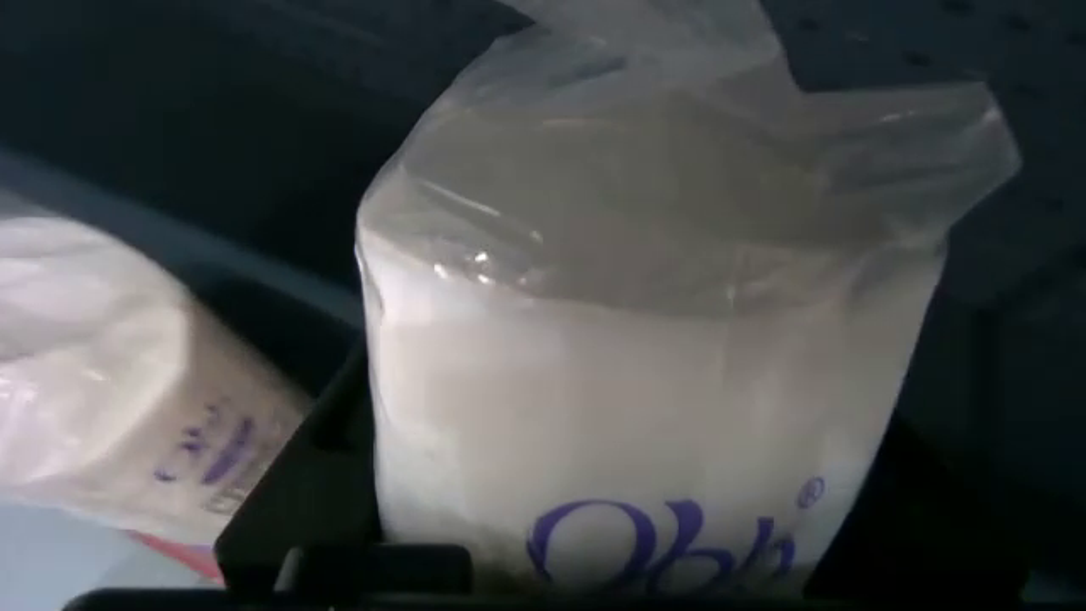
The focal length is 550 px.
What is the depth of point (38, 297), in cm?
14.1
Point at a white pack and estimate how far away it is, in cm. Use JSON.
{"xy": [117, 408], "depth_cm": 13.6}
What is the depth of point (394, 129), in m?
0.400
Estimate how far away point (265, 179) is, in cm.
39.3
